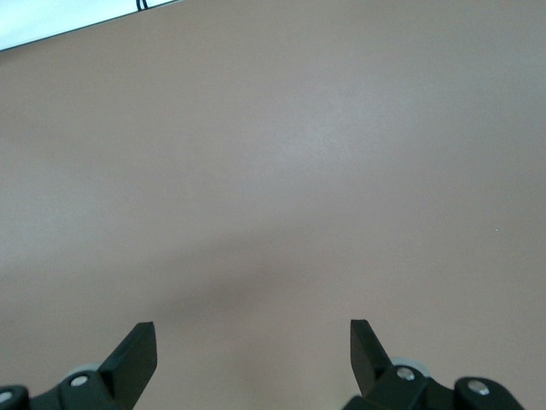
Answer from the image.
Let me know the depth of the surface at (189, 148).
0.656 m

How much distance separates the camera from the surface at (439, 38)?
0.622 m

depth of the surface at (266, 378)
0.681 m

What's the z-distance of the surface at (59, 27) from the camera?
0.649 m

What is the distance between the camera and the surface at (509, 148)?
0.632 m

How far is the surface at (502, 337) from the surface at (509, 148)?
0.376 m

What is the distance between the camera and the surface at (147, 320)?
0.683 m

